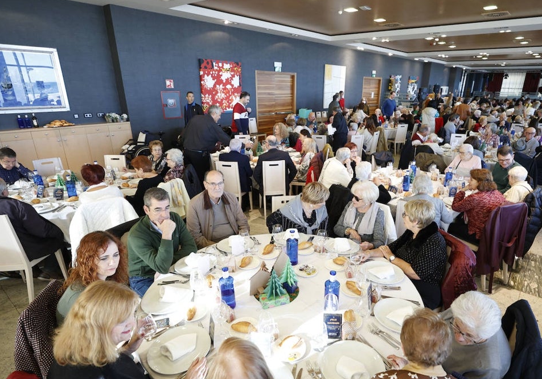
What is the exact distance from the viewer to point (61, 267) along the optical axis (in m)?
3.51

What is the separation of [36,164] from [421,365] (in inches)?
226

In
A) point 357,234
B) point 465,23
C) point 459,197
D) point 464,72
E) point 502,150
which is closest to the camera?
point 357,234

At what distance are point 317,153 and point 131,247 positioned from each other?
346 centimetres

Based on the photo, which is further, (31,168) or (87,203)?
(31,168)

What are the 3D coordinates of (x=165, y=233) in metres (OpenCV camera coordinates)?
(-0.75, 0.32, 2.27)

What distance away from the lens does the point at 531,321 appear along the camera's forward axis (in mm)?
1457

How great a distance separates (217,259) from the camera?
2306 mm

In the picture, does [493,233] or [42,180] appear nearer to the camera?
[493,233]

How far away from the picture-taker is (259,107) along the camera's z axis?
32.7 feet

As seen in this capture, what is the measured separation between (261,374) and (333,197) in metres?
2.57

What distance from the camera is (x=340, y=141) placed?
7.53 m

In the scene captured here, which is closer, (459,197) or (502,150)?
(459,197)

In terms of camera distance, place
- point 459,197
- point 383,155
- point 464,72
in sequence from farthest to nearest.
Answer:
1. point 464,72
2. point 383,155
3. point 459,197

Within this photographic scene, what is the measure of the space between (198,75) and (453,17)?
250 inches

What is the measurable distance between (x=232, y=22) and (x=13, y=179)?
581cm

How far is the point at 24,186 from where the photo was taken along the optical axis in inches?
167

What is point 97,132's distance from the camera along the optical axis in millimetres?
6547

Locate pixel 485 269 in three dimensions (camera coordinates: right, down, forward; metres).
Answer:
(2.17, 0.81, 3.05)

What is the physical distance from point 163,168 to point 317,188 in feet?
8.98

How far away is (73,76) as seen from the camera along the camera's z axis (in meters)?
6.40

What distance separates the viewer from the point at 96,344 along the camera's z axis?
1.22 metres

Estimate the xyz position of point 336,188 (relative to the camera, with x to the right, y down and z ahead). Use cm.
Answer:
(73, -1, 346)
